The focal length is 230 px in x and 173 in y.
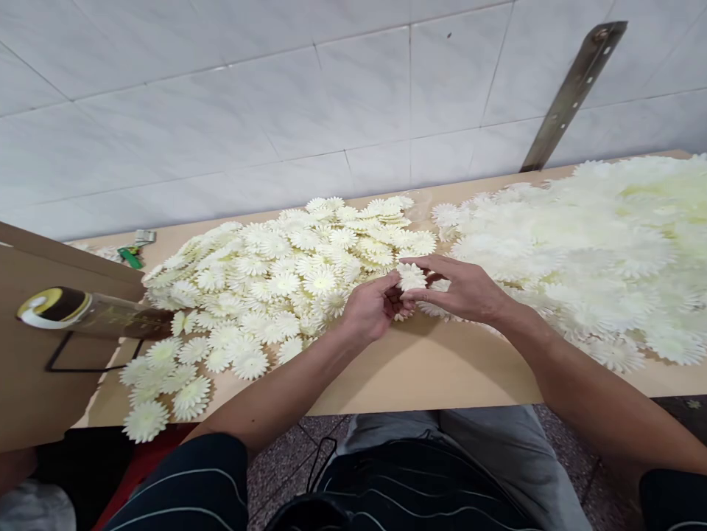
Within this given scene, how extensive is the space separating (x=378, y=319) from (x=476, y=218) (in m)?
0.325

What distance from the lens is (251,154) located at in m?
0.531

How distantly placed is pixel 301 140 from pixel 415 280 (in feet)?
1.553

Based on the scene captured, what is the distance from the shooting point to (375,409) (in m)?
0.308

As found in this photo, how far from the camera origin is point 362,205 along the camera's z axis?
1.934 feet

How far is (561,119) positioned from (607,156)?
0.766 feet

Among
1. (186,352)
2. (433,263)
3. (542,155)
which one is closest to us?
(433,263)

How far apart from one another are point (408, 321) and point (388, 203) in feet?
1.218

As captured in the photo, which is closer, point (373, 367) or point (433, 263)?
point (433, 263)

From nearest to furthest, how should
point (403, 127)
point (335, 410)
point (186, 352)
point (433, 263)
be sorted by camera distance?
point (433, 263) < point (335, 410) < point (186, 352) < point (403, 127)

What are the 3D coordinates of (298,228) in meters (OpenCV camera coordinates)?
(-0.105, -0.095, 0.452)

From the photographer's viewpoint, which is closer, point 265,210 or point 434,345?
point 434,345

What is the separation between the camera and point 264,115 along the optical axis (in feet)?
1.504

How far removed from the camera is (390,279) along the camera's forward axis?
1.039ft

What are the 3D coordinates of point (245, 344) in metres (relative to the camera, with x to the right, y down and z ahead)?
(-0.182, 0.177, 0.396)

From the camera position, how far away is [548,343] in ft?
0.790

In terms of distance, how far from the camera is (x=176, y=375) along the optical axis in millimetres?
396

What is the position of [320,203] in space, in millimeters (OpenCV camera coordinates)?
(-84, -210, 595)

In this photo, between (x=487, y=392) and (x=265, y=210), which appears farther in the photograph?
(x=265, y=210)

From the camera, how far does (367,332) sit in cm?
29.8

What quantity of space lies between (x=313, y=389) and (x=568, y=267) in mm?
414

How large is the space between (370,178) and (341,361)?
22.05 inches

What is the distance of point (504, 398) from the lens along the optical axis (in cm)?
29.1
